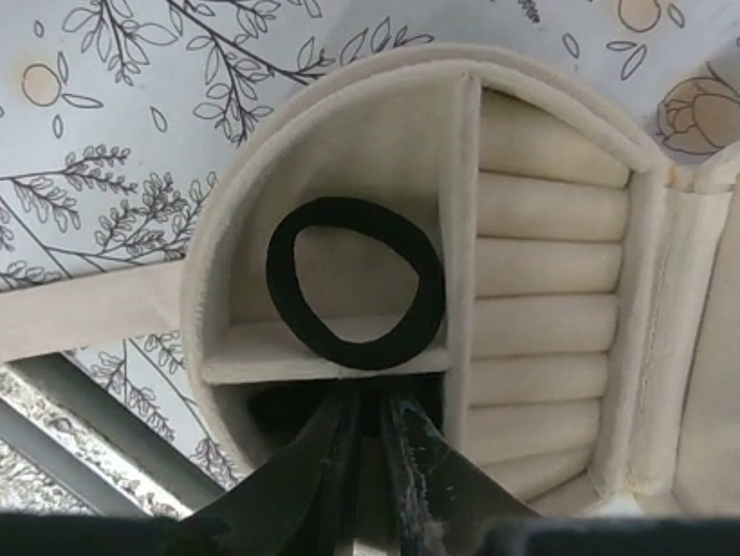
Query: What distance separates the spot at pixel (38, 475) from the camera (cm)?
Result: Estimated at 18.2 cm.
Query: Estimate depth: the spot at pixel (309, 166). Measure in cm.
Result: 13.1 cm from the camera.
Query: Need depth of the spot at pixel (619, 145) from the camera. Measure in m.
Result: 0.125 m or so.
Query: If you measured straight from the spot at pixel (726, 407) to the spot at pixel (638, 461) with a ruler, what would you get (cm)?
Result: Straight line: 2.0 cm.
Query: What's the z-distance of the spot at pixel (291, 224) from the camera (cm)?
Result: About 13.2 cm from the camera.
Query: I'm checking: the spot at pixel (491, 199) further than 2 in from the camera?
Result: yes
